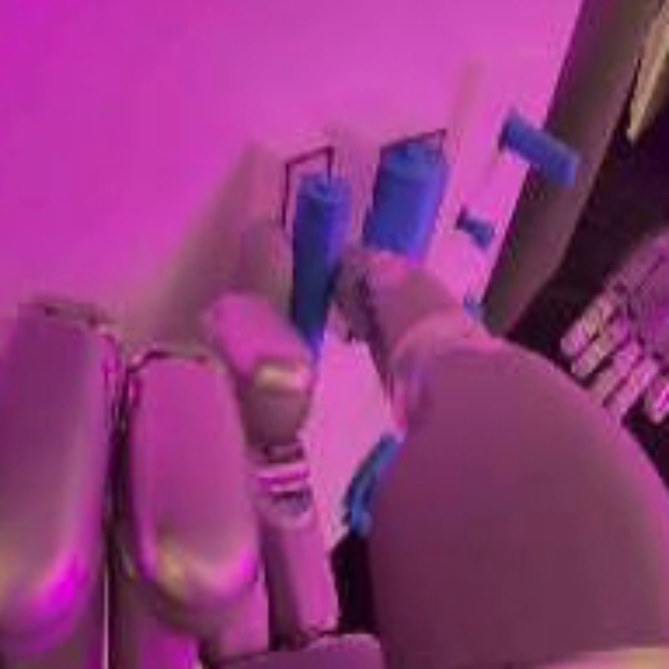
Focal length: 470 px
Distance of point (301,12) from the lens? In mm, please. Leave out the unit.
116
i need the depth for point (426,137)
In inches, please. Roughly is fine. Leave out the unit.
6
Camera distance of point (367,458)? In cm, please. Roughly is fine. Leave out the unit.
34
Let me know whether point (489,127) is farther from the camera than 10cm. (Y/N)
Y
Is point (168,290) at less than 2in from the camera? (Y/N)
N
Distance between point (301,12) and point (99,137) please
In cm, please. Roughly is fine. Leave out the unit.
6
